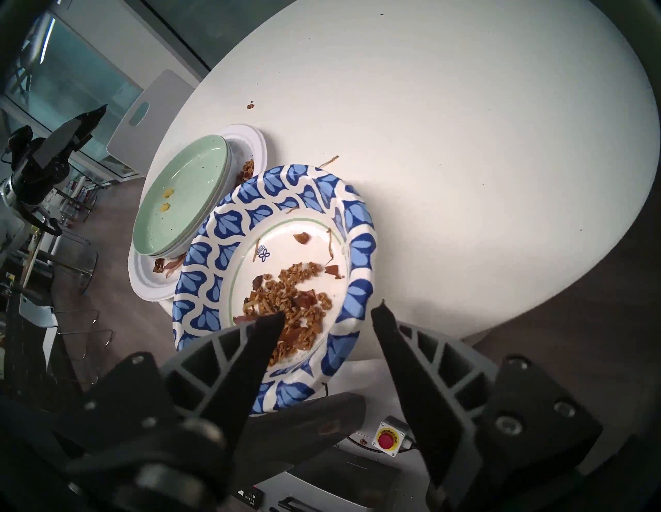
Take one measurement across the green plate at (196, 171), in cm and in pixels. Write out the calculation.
Real size ≈ 18.6 cm
Opposite edges: (140, 253), (219, 135)
Apparent size = √((219 − 140)² + (253 − 135)²) = 142 px
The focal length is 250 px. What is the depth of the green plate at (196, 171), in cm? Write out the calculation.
Distance = focal length × real size ÷ apparent size = 250 × 18.6 ÷ 142 = 32.7 cm
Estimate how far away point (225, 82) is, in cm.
51.0
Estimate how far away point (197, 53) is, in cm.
101.6
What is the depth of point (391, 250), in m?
0.18
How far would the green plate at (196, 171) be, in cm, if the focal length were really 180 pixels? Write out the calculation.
Distance = focal length × real size ÷ apparent size = 180 × 18.6 ÷ 142 = 23.6 cm
